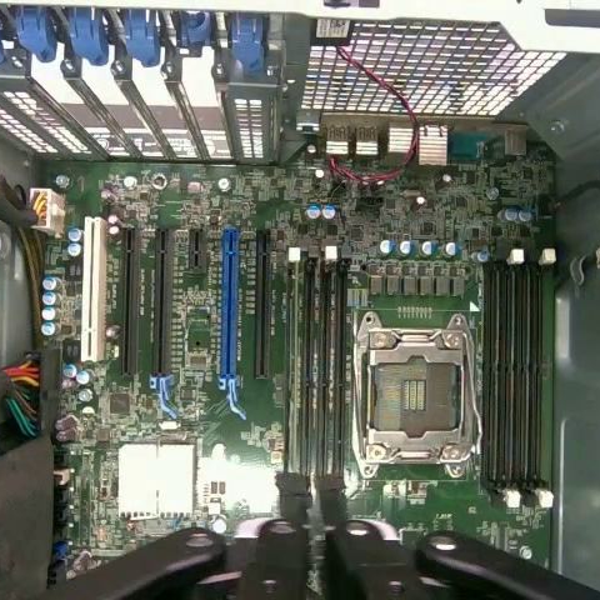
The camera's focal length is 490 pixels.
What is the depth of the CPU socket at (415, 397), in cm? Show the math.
Real size ~ 8.3 cm
Edge pixels: (413, 329), (418, 462)
Size in the image = sqrt((418 - 413)**2 + (462 - 329)**2) = 133 px
Depth = focal length * real size / size in the image = 490 * 8.3 / 133 = 30.6 cm
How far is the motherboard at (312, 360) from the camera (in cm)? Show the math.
Real size ~ 30.5 cm
Edge pixels: (65, 366), (551, 355)
Size in the image = sqrt((551 - 65)**2 + (366 - 355)**2) = 486 px
Depth = focal length * real size / size in the image = 490 * 30.5 / 486 = 30.8 cm
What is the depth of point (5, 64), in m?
0.198
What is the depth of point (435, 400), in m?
0.309
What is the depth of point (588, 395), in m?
0.286
